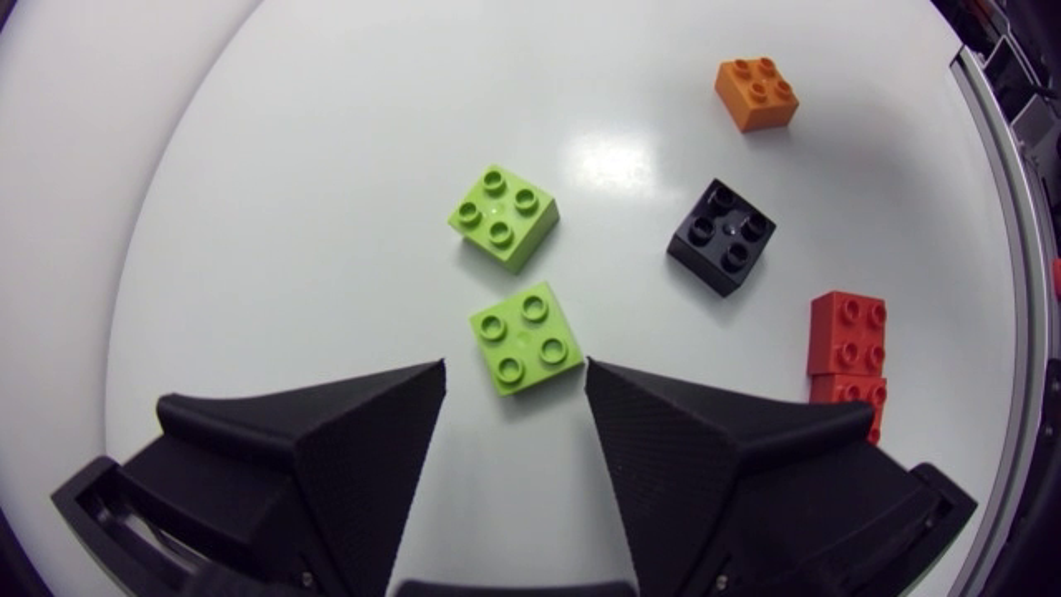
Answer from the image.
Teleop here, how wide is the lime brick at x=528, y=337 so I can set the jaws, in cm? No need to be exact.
3cm

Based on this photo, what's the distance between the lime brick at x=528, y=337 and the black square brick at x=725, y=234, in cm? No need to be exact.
8cm

